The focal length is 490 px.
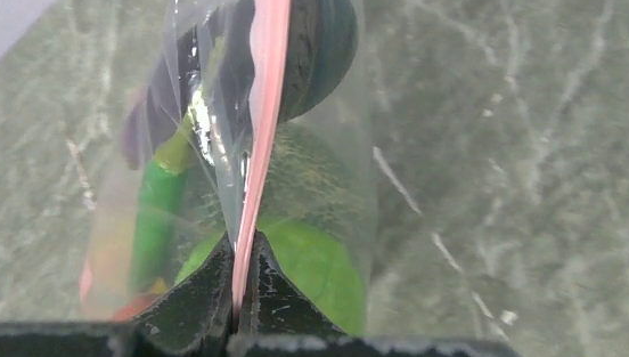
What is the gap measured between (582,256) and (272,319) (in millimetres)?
258

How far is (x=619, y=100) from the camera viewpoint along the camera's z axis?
29.1cm

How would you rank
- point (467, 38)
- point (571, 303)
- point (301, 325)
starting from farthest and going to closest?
point (467, 38) → point (571, 303) → point (301, 325)

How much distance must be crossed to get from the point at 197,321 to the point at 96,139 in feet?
1.283

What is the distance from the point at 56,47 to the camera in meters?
0.458

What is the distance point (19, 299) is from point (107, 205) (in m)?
0.138

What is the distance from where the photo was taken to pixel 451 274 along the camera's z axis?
308 millimetres

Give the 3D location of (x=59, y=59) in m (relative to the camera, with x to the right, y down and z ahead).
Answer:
(-0.247, -0.115, 0.454)

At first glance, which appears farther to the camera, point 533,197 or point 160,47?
point 160,47

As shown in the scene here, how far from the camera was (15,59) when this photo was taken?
476 mm

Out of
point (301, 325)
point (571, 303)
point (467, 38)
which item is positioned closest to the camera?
point (301, 325)

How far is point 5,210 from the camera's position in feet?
1.487

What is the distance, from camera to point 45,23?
0.468m

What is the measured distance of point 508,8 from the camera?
0.318 m

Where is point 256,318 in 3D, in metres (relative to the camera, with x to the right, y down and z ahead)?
(-0.010, 0.023, 0.081)

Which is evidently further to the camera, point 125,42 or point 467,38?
point 125,42

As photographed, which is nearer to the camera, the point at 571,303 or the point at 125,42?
the point at 571,303

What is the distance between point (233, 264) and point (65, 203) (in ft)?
1.242

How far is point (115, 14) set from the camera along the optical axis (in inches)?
17.11

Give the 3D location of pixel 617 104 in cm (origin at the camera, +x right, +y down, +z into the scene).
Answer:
(16.9, -4.1, 29.1)

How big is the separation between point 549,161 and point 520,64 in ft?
0.203

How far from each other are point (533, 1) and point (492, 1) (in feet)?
0.077

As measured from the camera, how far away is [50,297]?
41.9 centimetres
